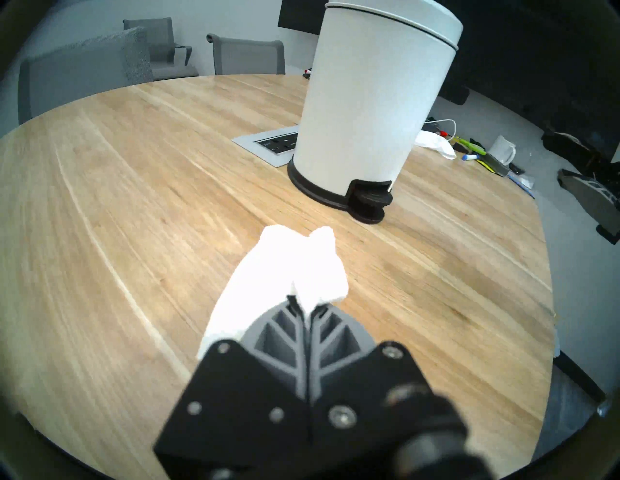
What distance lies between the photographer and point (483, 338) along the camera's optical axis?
0.766 ft

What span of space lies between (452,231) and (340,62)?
307 millimetres

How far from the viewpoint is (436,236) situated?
0.351 m

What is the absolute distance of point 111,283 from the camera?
185 mm

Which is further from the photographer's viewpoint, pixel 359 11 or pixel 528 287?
pixel 528 287

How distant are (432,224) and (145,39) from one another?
0.956 m

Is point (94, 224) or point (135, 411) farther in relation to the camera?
point (94, 224)

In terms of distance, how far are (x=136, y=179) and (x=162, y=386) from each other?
0.873 ft

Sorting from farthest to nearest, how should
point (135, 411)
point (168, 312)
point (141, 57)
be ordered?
point (141, 57) → point (168, 312) → point (135, 411)

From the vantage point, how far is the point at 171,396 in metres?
0.142

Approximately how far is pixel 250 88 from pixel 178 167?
1.831 feet

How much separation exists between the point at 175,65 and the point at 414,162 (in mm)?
2364

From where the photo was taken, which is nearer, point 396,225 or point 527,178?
point 396,225

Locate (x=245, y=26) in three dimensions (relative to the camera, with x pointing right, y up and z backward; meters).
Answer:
(-0.425, 1.427, -1.350)

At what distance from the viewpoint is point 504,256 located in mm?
363

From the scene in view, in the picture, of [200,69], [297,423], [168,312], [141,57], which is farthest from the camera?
[200,69]

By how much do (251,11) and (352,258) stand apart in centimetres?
184.8

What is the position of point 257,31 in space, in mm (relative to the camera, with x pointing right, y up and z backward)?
(-333, 1342, -1327)

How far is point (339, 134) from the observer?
0.939 feet

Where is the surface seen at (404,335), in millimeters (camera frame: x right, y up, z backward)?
(93, -93, -219)

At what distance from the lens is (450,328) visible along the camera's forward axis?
235mm

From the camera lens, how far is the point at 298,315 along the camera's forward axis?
0.312 feet

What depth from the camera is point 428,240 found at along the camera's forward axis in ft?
1.118
